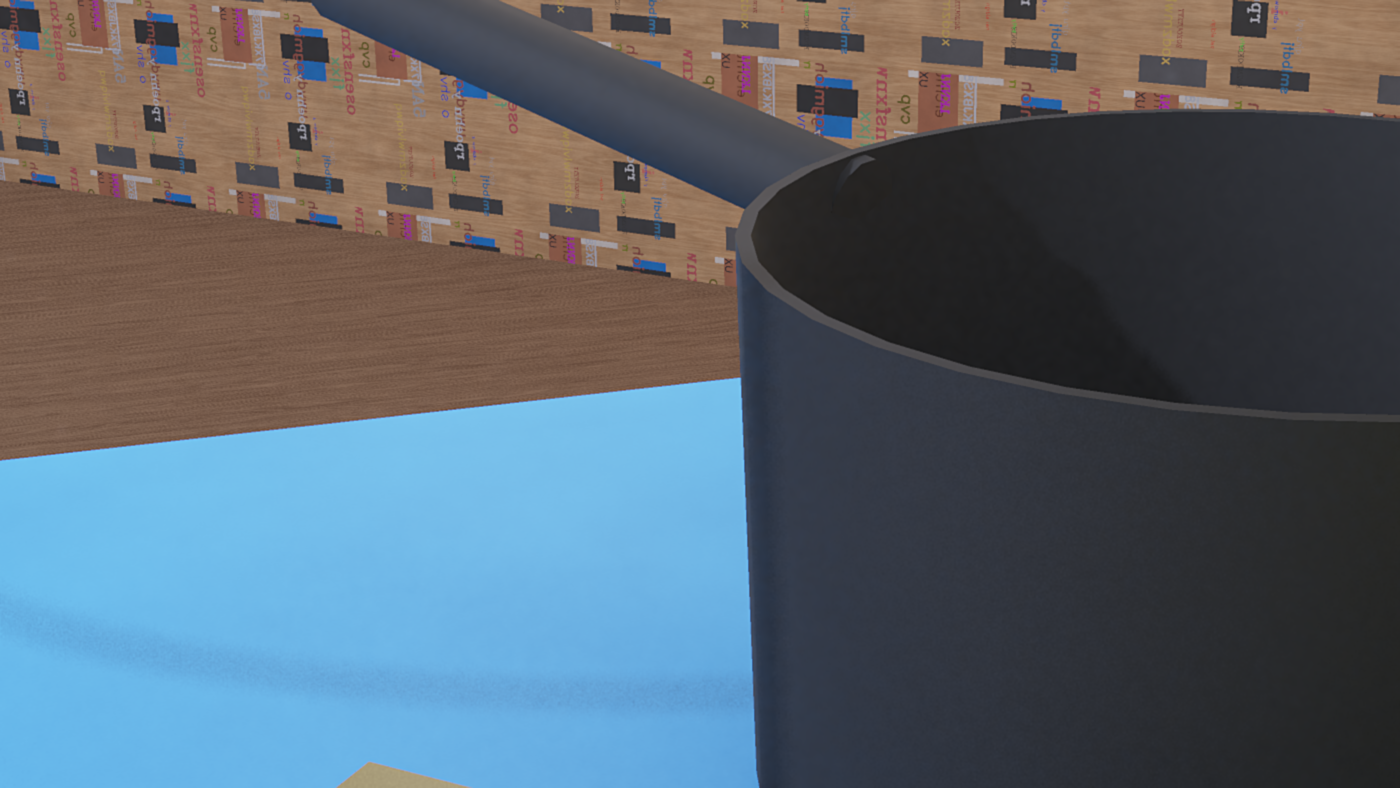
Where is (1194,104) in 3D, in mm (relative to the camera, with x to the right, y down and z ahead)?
(608, -356, 2743)

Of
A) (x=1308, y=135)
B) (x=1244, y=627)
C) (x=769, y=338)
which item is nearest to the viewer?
(x=1244, y=627)

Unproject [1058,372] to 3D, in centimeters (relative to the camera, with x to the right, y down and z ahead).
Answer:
(8.4, -0.5, 52.6)

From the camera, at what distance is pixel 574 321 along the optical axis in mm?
3013

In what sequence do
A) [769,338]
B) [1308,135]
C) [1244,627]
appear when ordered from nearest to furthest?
[1244,627]
[769,338]
[1308,135]

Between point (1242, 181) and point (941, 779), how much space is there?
195mm

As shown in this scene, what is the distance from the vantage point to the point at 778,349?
1.275ft

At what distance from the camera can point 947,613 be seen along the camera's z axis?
0.365m

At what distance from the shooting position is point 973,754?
0.371 meters

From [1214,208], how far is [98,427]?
7.589 ft

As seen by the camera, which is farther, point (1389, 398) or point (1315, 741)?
point (1389, 398)

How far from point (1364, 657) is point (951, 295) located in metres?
0.185

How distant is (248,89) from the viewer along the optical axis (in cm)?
345.6

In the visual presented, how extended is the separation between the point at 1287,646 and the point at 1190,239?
0.195 meters

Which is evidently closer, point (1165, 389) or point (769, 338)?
point (769, 338)

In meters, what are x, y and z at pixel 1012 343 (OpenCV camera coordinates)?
(0.073, -0.012, 0.519)

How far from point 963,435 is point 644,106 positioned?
177mm

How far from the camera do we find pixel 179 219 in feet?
11.569

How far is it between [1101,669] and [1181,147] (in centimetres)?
19.4

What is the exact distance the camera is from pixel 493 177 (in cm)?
328.5

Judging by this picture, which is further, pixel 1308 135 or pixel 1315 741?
pixel 1308 135

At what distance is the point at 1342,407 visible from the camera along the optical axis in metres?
0.521

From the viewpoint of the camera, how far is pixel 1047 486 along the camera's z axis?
34.5 cm
